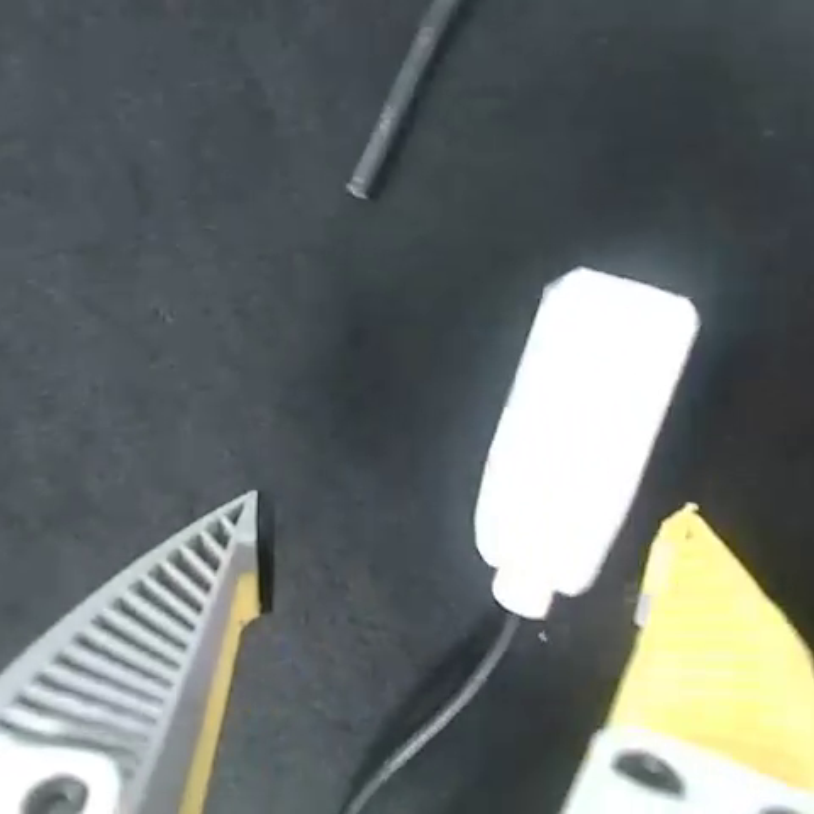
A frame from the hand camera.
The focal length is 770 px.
the white outlet block depth from viewpoint: 11.6 centimeters
the white outlet block width (real): 2.3 centimeters
the white outlet block long side: 5.8 centimeters
